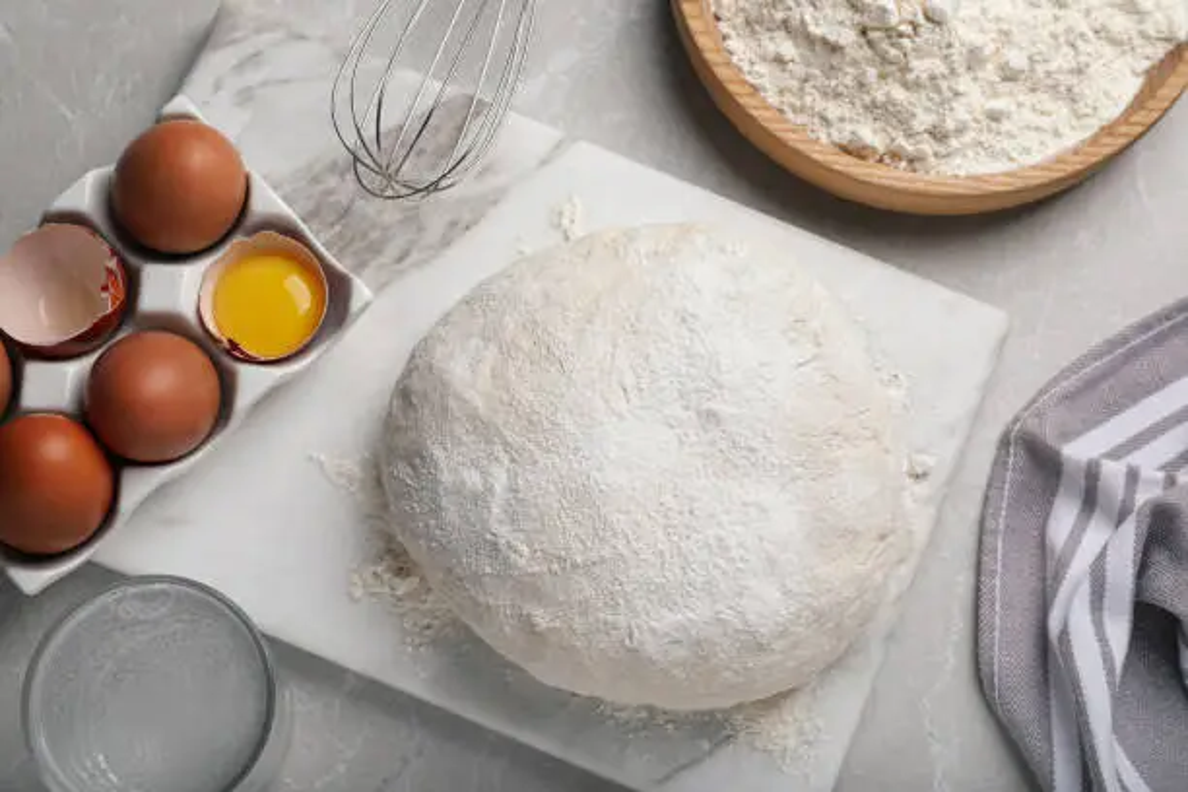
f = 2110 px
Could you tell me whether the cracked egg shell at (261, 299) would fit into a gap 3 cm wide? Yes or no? no
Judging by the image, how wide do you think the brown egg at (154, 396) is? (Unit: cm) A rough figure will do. approximately 4 cm
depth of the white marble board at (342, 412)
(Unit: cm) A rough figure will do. approximately 75 cm
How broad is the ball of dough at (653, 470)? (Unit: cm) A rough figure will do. approximately 18 cm
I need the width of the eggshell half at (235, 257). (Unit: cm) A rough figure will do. approximately 4 cm
